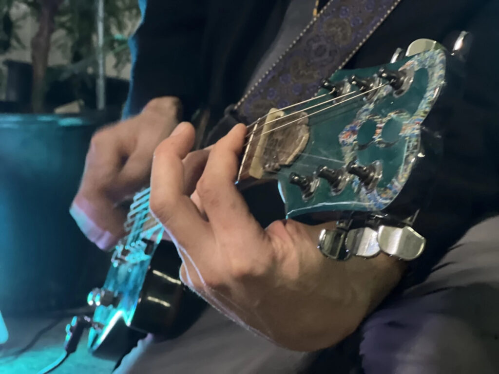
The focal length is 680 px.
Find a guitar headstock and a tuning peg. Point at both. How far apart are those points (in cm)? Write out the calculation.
Guitar headstock: pixel (352, 140), depth ≈ 58.7 cm
Tuning peg: pixel (366, 173), depth ≈ 53.9 cm
Offset in the image plane ≈ 3.0 cm
Depth offset = 58.7 - 53.9 = 4.8 cm
Straight-line distance = sqrt(offset in the image plane^2 + depth offset^2) = sqrt(3.0^2 + 4.8^2) = 5.7 cm
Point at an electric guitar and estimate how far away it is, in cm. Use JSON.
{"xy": [315, 180], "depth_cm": 60.2}
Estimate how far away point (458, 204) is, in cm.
68.3
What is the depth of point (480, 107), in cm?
69.4
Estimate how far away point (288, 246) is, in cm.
61.0
